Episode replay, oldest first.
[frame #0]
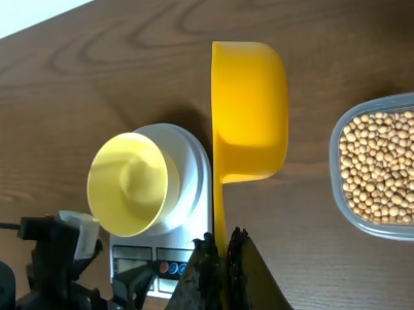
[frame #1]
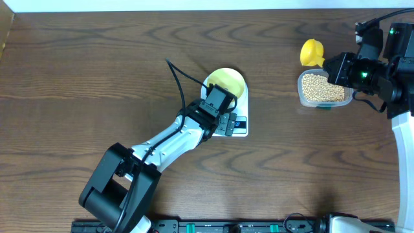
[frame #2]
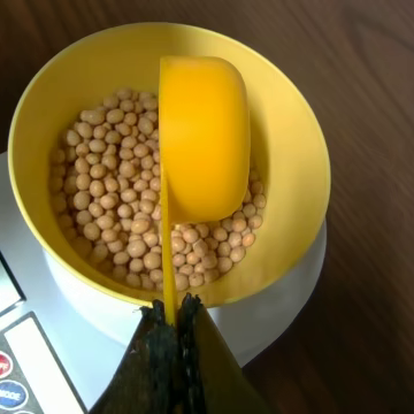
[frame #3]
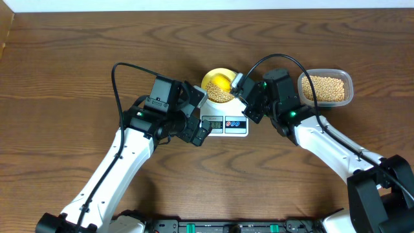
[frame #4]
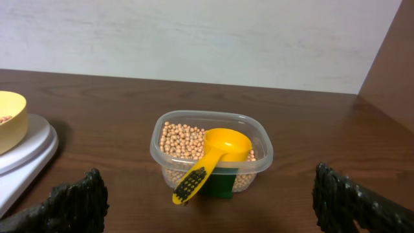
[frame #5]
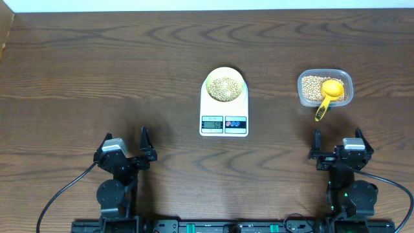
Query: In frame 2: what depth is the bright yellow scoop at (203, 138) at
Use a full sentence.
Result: Relative to the camera, the bright yellow scoop at (203, 138) sits at a depth of 11.8 cm.
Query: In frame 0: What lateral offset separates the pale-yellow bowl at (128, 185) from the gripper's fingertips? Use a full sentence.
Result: Relative to the jaws, the side-to-side position of the pale-yellow bowl at (128, 185) is 11.4 cm left.
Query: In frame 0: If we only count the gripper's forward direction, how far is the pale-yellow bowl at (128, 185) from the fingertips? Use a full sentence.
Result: The pale-yellow bowl at (128, 185) lies ahead of the gripper tips, along the gripper axis, by 29.8 cm.
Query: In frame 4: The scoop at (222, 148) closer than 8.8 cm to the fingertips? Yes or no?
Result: No
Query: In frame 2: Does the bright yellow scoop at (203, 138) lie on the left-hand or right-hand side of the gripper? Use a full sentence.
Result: In the photo, the bright yellow scoop at (203, 138) is found to the right of the gripper.
